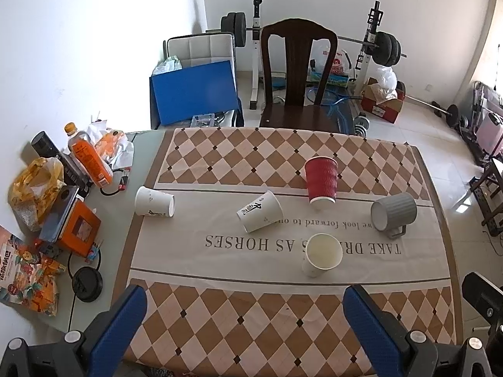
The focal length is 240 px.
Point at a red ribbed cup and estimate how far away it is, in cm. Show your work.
Position in the image: (321, 180)
Edge pixels: (305, 183), (337, 180)
Span in pixels = sqrt((337 - 305)^2 + (183 - 180)^2) = 32 px
Real span ≈ 7.8 cm
Depth = focal length * real span / span in pixels = 240 * 7.8 / 32 = 58.5 cm
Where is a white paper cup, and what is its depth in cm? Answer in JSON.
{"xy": [320, 255], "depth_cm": 46.2}
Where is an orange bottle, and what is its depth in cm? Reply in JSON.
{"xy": [88, 157], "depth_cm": 53.2}
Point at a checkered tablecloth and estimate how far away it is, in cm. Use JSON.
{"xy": [241, 314], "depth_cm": 46.2}
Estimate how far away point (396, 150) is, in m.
0.68
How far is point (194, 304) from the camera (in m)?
0.48
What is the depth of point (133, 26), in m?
0.74
